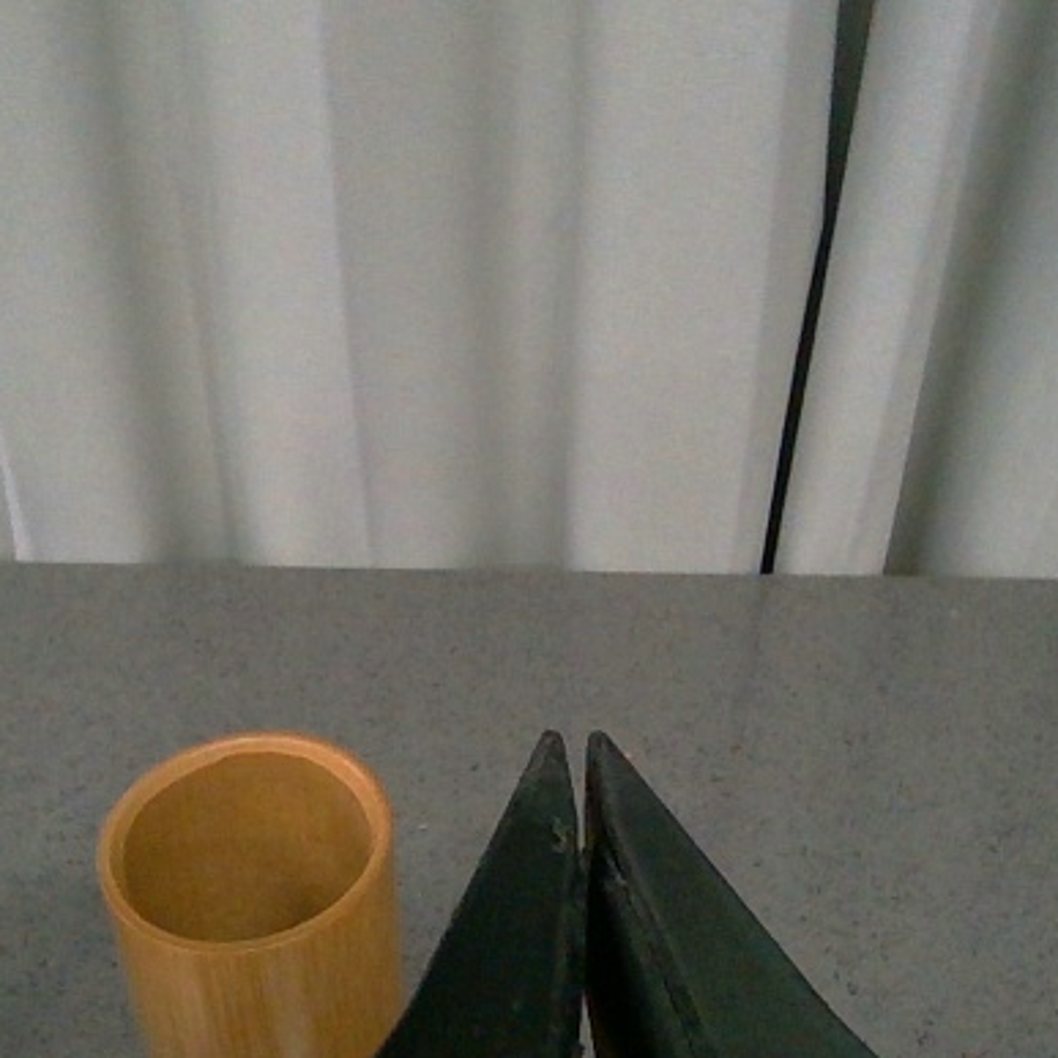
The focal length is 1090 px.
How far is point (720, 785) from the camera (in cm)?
48.8
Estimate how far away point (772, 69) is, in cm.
50.4
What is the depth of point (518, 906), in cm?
7.5
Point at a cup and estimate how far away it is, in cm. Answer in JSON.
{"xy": [244, 859], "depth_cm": 33.8}
